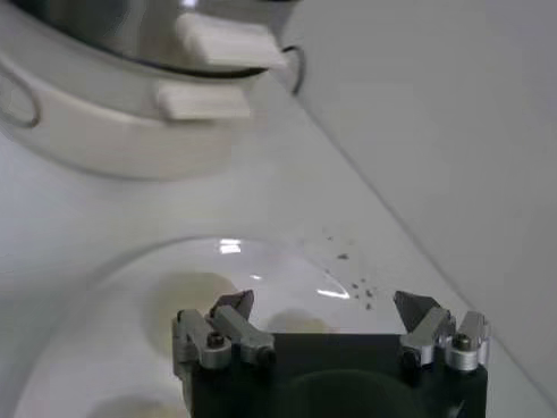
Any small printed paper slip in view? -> No.
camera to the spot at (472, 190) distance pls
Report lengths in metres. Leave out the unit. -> 0.447
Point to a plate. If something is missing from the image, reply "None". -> (112, 331)
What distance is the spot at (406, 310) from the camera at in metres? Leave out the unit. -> 0.195
